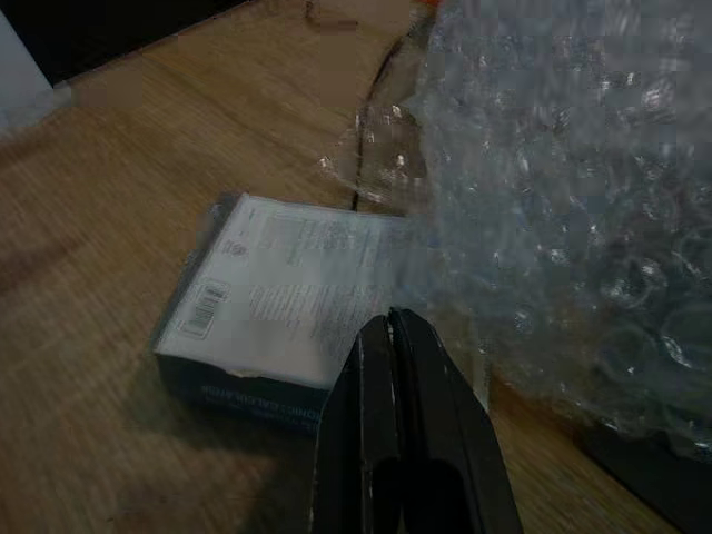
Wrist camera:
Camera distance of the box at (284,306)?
131 millimeters
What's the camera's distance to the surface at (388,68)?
272 millimeters
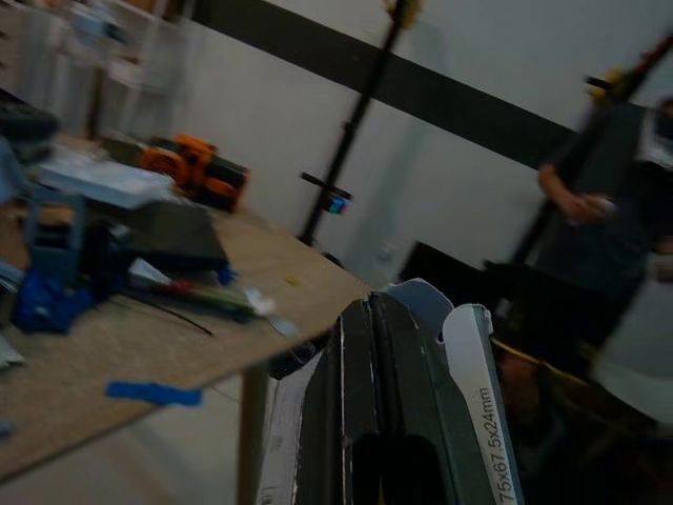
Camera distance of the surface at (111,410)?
317 millimeters
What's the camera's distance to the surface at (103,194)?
538 millimeters
